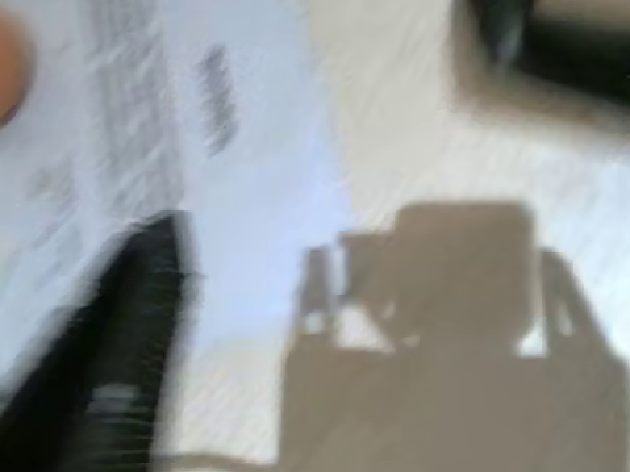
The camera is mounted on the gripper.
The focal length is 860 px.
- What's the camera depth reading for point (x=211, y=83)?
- Approx. 369 mm.
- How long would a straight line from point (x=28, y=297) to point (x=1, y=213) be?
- Approx. 43 mm.
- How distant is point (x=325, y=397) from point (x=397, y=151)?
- Approx. 98 mm.
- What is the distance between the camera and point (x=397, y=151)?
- Approx. 331 mm.
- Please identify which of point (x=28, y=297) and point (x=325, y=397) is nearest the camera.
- Point (x=325, y=397).
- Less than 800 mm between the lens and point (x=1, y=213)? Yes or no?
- Yes.
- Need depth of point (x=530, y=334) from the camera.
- Approx. 295 mm.
